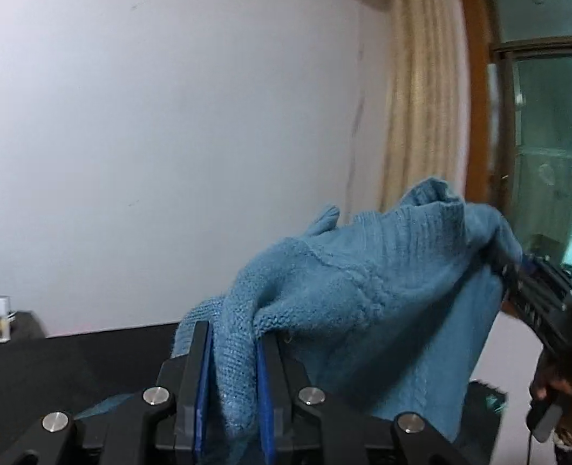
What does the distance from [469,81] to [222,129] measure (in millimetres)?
1063

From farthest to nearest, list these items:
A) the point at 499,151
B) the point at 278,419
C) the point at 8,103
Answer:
the point at 499,151 > the point at 8,103 > the point at 278,419

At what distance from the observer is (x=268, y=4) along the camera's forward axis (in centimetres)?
113.1

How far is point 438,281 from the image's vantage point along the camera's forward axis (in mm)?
148

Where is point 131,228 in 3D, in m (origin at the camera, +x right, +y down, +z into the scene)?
(-0.525, -0.017, 1.047)

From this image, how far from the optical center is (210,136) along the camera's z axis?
3.697ft

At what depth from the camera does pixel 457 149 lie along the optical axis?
3.999 feet

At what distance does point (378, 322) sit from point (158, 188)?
1070 millimetres

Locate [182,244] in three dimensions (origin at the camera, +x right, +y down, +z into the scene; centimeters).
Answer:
(-36.9, 4.1, 114.1)

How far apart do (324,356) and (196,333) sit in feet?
0.169

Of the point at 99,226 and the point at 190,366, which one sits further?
the point at 99,226

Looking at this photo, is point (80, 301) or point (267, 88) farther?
point (267, 88)

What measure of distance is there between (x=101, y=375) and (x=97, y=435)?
499 mm

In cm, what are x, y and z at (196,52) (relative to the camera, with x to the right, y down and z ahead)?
(-30.0, -66.0, 104.3)

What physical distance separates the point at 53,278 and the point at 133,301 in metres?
0.307

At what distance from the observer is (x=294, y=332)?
0.106 meters

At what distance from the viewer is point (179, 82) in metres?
1.038

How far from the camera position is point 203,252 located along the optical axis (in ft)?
3.880

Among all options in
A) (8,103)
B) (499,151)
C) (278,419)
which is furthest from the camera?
(499,151)

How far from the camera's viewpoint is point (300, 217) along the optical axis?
135.8 cm

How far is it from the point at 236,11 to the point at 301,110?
48.5cm

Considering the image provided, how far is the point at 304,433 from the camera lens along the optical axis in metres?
0.066

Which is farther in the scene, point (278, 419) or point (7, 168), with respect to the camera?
point (7, 168)
